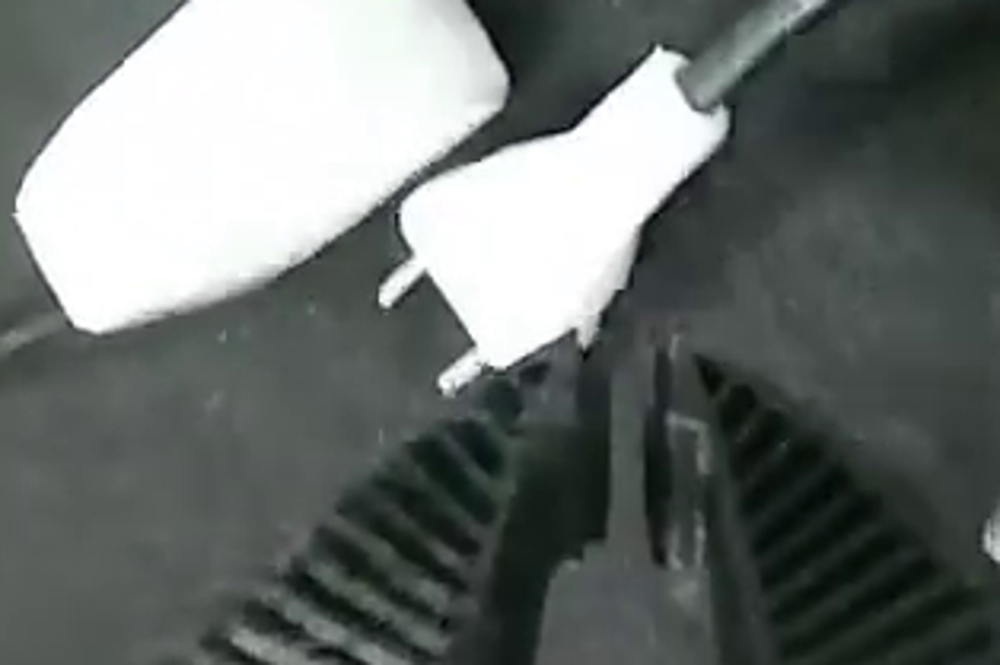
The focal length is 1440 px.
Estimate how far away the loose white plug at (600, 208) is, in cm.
15.4
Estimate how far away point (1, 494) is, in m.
0.212
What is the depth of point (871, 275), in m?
0.150
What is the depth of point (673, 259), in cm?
15.9
